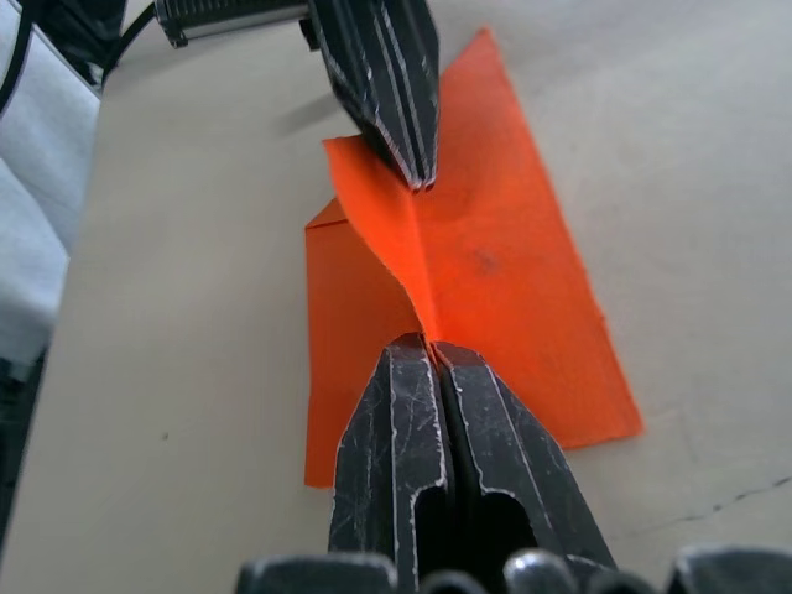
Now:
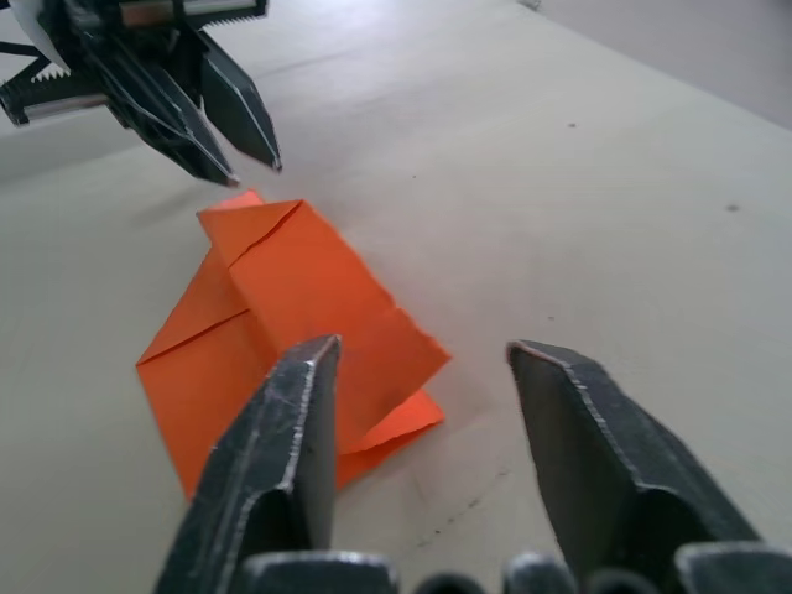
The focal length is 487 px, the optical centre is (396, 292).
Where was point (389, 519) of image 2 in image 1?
[610, 490]
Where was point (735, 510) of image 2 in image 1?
on the gripper
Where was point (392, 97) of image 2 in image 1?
out of view
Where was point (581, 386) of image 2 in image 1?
on the gripper
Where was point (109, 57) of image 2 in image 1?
out of view
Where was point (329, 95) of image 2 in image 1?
out of view
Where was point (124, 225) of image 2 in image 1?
[304, 92]
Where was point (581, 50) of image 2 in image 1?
out of view
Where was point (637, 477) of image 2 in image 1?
on the gripper
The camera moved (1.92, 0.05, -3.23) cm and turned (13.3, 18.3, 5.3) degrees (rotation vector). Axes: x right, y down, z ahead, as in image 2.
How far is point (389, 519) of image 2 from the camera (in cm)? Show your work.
Match in image 1: (610, 490)
Lens distortion: small
Without the rotation = (610, 490) rotated by (-13.3, -18.3, -5.3) degrees = (479, 596)
Shift in x = 479 − 389 = 90 px
Pixels from centre = 479 − 396 = 83 px
Depth = (focal length × move right − pixels from centre × move ahead) ÷ shift = (487 × 1.92 − 83 × (-3.23)) ÷ 90 = (935.04 − (-268.09)) ÷ 90 = 1203.13 ÷ 90 = 13.4 cm
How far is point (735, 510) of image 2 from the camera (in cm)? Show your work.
Match in image 1: it moves with the camera, so can't triangulate
Depth ≈ 5.7 cm
